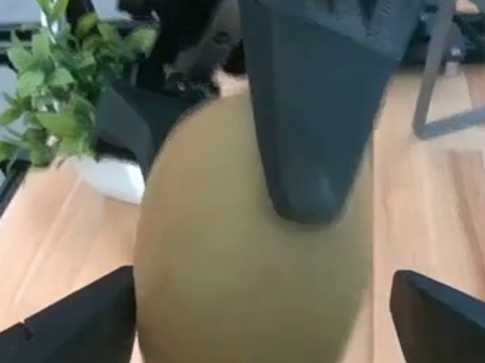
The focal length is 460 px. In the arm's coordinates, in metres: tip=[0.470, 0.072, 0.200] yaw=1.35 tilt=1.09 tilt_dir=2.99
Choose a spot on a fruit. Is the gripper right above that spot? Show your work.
Fruit: pixel (251, 274)
Where the gripper would land: (276, 285)
Offset right in the image ≈ -0.004 m
Offset up in the image ≈ -0.012 m (measured parallel to the ground, though from here the point appears above the landing spot)
Image right, in the arm's axes = (cos(yaw), sin(yaw)) = (cos(1.35), sin(1.35)) = (0.219, 0.976)
Image up, in the arm's axes = (-sin(yaw), cos(yaw)) = (-0.976, 0.219)
Move = offset right * image right + offset up * image up = -0.004 * (0.219, 0.976) + (-0.012) * (-0.976, 0.219) = (0.011, -0.007) m
Target = tip + move = (0.470, 0.072) + (0.011, -0.007) = (0.481, 0.065) m
Distance to move = sqrt(0.011^2 + (-0.007)^2) = 0.013 m
Lined up (within 0.02 m)? 0.013 < 0.02, so yes
